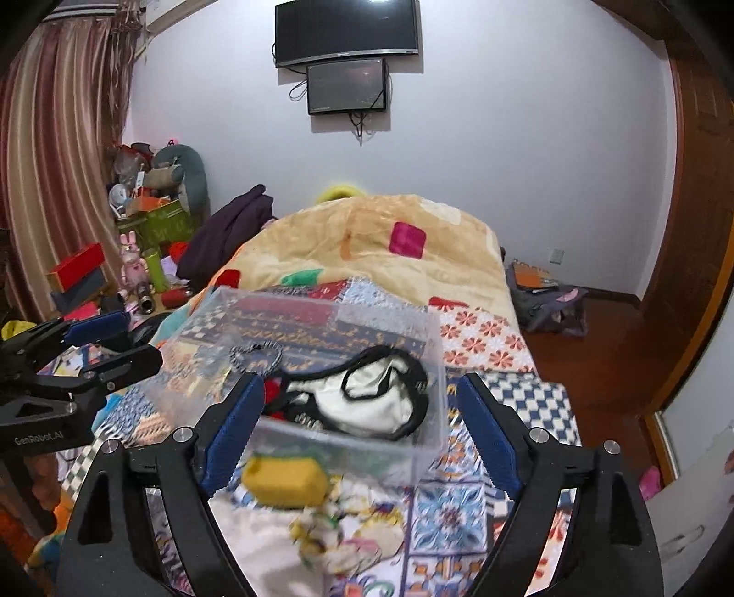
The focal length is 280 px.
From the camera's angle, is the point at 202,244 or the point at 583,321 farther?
the point at 583,321

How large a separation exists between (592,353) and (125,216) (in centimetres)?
265.0

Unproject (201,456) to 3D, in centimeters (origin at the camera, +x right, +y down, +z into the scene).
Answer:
(-4.3, 4.1, 6.1)

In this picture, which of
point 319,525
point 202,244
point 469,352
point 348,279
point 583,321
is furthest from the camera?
point 583,321

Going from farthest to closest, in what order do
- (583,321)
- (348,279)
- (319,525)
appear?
1. (583,321)
2. (348,279)
3. (319,525)

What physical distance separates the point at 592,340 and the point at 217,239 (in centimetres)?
174.2

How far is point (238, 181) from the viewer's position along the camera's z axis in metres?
1.492

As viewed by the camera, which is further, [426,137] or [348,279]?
[426,137]

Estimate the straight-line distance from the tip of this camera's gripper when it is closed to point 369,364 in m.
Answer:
0.135

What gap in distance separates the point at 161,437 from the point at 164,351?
3.69 inches

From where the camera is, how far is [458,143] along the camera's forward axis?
3.871 feet

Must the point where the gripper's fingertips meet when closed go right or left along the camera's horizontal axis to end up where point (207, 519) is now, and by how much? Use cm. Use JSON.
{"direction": "left", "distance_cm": 3.4}

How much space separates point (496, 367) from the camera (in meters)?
0.382

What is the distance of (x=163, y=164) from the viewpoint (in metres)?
1.329

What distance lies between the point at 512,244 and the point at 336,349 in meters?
1.456

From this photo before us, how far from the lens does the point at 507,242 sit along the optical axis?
1411mm

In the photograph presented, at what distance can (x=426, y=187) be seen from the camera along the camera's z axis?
134.8 cm

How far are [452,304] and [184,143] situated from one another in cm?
188.0

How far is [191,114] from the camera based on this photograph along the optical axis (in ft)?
4.118

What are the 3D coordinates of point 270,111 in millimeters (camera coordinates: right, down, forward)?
(-480, -1053, 1232)

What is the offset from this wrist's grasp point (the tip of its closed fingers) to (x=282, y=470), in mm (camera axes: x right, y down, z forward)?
(-52, 75, 34)

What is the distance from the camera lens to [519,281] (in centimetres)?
119.6

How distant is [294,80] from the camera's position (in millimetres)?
1118

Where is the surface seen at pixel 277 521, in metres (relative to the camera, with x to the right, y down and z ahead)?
(-0.056, 0.150, 0.149)

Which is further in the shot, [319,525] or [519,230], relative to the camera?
[519,230]

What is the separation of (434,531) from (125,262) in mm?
1249

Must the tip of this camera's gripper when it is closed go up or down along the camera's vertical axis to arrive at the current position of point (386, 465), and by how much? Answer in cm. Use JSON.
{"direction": "down", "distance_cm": 7.6}
